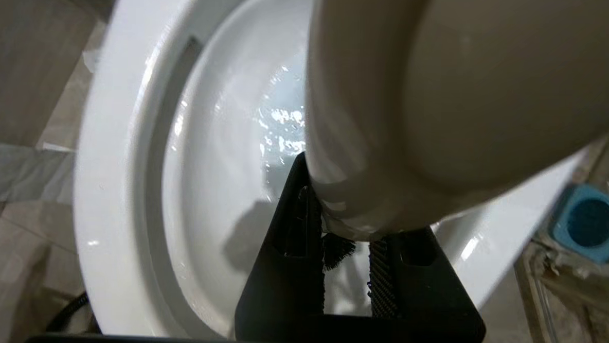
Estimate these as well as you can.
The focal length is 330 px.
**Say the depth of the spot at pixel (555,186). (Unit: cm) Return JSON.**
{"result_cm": 26.1}

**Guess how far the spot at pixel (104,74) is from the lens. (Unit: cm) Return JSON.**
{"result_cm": 24.8}

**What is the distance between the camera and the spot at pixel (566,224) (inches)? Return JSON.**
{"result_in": 19.9}

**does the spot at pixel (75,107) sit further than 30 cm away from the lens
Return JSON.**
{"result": true}

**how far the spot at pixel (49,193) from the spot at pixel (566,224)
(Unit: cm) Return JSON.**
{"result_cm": 84.8}

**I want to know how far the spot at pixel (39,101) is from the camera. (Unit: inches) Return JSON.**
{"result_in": 24.4}

